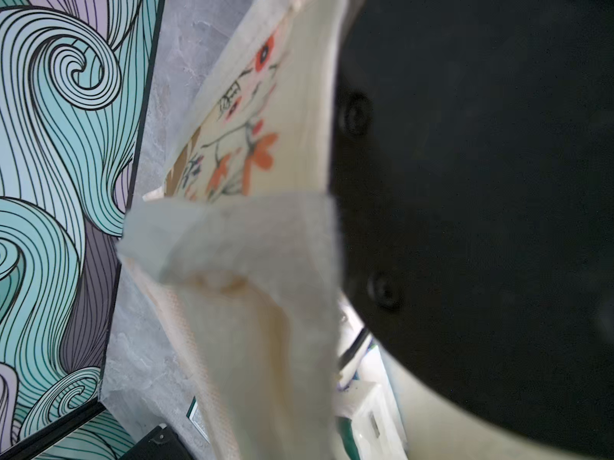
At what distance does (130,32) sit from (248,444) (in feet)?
1.91

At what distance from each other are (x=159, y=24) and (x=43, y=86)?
203 mm

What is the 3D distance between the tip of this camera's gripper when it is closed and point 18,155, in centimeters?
51.0

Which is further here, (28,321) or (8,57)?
(28,321)

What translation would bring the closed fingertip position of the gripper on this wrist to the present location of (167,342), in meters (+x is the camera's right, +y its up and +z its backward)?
(-0.272, -0.159, -0.397)

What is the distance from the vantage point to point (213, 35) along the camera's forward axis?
38.5 centimetres

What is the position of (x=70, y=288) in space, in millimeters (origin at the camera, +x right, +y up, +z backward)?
(-468, -108, -474)

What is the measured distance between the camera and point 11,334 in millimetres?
410

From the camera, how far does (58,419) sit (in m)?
0.54

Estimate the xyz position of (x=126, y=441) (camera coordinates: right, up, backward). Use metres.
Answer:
(-0.431, -0.470, -0.573)

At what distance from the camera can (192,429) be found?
48.9 cm

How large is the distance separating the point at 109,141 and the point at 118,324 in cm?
36.0

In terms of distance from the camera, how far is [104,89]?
16.28 inches

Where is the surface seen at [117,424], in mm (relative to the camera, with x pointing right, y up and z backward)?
(-468, -448, -593)

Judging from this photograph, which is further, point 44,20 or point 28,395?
point 28,395

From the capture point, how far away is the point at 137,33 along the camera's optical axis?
0.43 metres

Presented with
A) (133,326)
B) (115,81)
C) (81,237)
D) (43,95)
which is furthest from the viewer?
(133,326)

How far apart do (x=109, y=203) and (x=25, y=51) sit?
0.779ft

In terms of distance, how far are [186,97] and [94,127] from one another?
0.17m

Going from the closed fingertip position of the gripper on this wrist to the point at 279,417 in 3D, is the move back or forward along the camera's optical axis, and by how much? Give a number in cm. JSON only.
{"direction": "back", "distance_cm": 4.0}

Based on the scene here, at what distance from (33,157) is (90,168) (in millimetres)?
76

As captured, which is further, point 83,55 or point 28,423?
point 28,423

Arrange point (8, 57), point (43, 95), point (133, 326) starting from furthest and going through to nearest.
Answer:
point (133, 326) → point (43, 95) → point (8, 57)

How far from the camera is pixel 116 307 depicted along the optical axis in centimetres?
53.0

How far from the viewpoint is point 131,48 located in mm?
426

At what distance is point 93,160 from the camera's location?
0.43 metres

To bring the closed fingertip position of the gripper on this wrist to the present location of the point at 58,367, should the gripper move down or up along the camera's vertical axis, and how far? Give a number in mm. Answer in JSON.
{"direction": "down", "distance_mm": 221}
